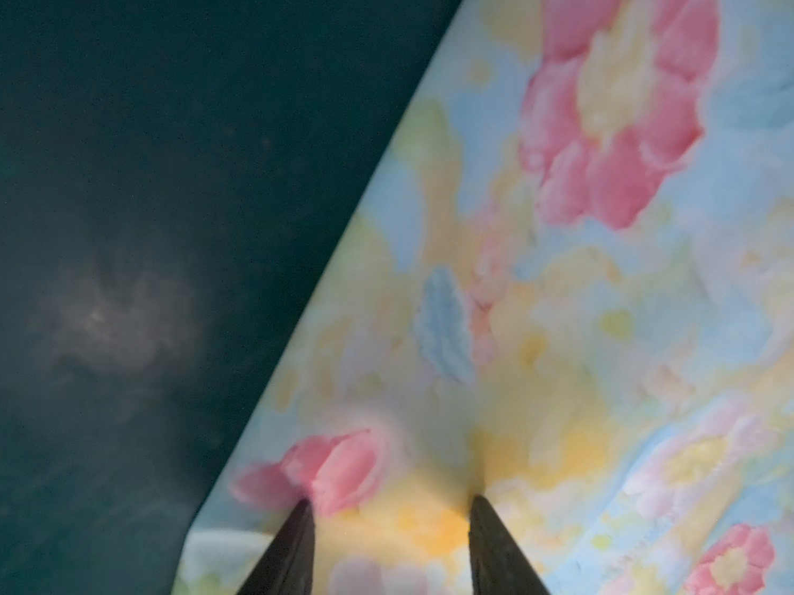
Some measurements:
Estimate depth: the cloth at 606,288. In centimeters, please. Digits only.
Answer: 8.2
Tell me the sideways distance I'd have to cover to line up with the cloth at 606,288. In centimeters, please.
Answer: 5.1 to the right
